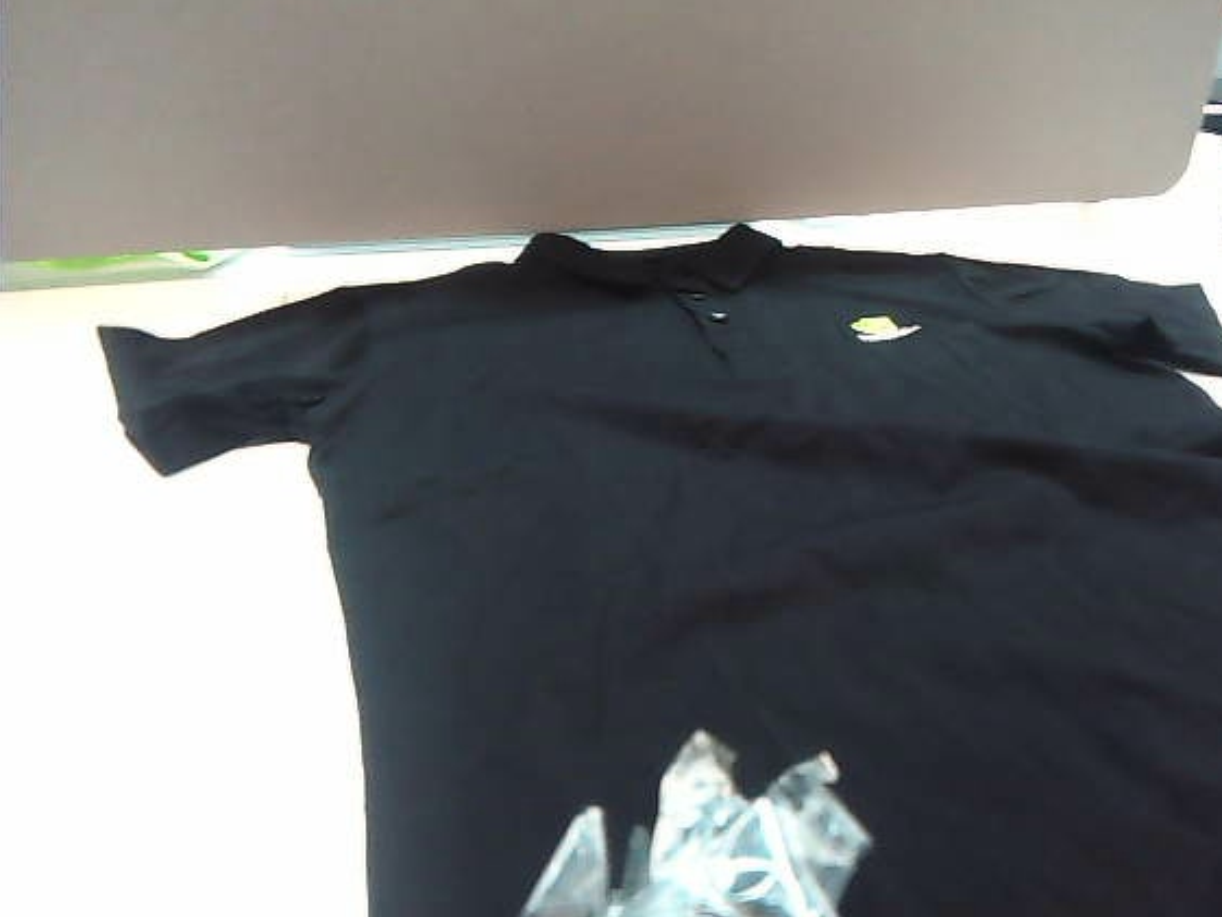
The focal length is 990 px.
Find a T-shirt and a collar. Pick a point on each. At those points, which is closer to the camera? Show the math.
T-shirt: pixel (909, 515), depth ~ 43.2 cm
Collar: pixel (722, 264), depth ~ 73.2 cm
Depths: 43.2 < 73.2
Closer: T-shirt
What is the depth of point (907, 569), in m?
0.401
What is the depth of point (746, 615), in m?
0.372
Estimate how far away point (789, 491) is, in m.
0.448
